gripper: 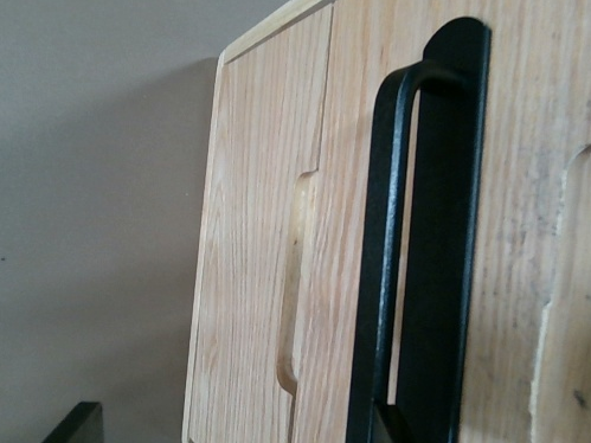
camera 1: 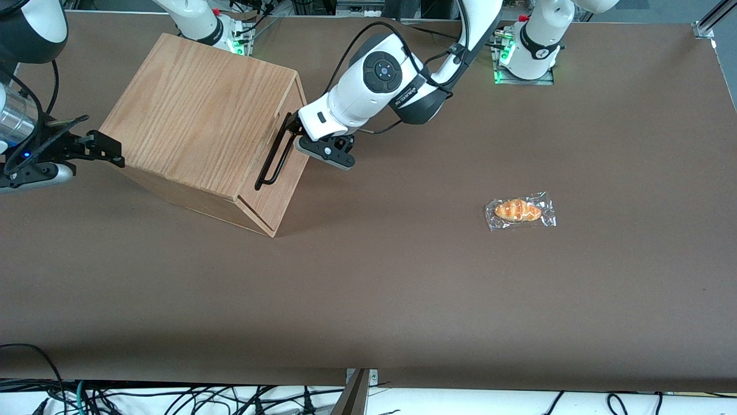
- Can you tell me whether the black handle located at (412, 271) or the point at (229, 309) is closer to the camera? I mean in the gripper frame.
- the black handle located at (412, 271)
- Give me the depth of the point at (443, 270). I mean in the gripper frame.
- roughly 16.6cm
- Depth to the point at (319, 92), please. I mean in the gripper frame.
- roughly 25.2cm
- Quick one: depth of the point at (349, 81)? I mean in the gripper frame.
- roughly 22.8cm
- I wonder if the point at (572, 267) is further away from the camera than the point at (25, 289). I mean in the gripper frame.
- no
